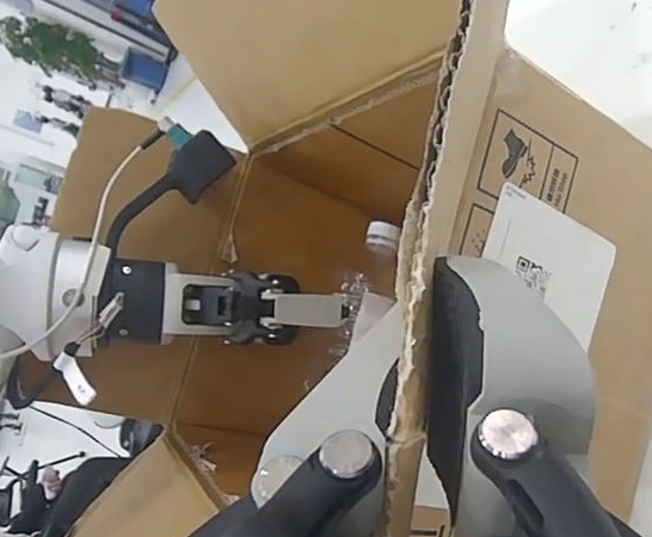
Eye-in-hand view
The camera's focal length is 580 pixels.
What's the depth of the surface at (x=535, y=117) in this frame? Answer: 21.7 cm
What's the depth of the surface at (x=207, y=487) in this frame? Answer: 34.7 cm
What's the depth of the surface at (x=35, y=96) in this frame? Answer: 632.9 cm
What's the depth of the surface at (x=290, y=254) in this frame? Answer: 49.7 cm
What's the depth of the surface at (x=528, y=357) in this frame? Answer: 9.2 cm
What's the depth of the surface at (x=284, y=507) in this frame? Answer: 7.9 cm
